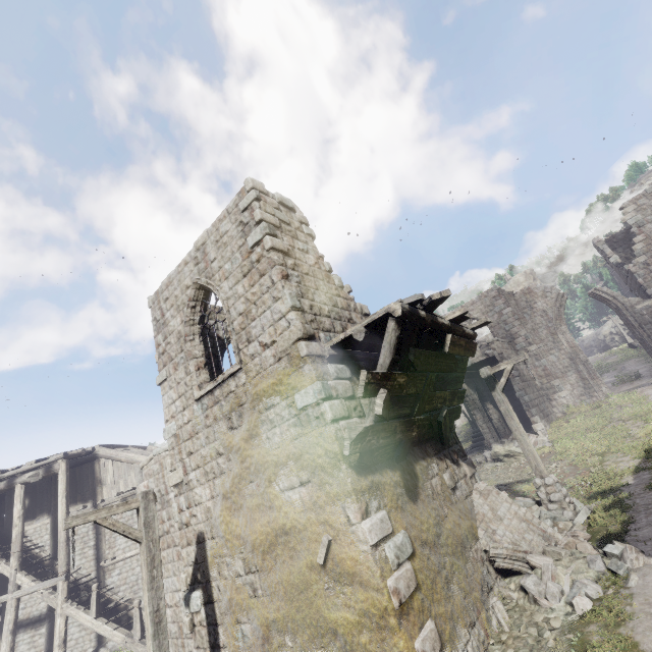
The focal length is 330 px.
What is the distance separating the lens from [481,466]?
20.0m

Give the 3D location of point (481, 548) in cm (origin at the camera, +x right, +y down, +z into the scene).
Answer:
(370, 530, 777)

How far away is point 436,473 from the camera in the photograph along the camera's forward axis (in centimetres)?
802

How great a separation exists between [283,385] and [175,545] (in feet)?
27.6

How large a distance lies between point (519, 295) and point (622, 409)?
1077cm

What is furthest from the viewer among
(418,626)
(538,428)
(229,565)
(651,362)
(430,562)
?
(651,362)

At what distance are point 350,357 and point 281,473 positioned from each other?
2868 mm

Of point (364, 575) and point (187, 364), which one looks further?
point (187, 364)

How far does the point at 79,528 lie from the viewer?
57.6 feet

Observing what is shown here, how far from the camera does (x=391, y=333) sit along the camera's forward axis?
6188mm

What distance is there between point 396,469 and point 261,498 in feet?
9.58

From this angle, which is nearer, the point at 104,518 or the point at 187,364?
the point at 104,518

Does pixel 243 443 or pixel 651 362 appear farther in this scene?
pixel 651 362

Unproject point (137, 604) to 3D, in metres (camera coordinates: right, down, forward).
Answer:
(-8.12, 11.98, 14.02)

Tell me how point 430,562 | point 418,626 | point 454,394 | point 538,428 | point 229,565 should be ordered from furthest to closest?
1. point 538,428
2. point 454,394
3. point 229,565
4. point 430,562
5. point 418,626

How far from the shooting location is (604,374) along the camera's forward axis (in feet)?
99.7

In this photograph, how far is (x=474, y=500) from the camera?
871cm

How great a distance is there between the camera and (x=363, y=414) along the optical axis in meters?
6.98

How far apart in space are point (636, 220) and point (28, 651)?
41.9 meters

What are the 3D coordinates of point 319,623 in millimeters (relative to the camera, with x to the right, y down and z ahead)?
(-114, 5142, 5625)

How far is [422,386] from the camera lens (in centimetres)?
742

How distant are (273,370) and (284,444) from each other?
156 cm

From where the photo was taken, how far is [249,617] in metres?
6.69
